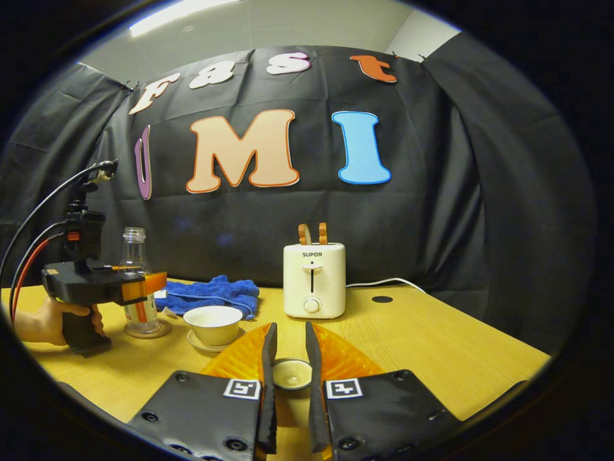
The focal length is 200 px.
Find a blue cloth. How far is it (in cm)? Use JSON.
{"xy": [220, 292], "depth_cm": 40.6}
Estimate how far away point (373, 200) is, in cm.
57.3
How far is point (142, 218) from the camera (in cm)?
66.4
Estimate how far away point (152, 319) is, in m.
0.260
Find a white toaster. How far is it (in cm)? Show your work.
Pixel: (314, 261)
Endpoints: (283, 280), (345, 280)
Span in the image = 345 - 283 = 62 px
Real span: about 12.5 cm
Depth = focal length * real span / span in the image = 200 * 12.5 / 62 = 40.3 cm
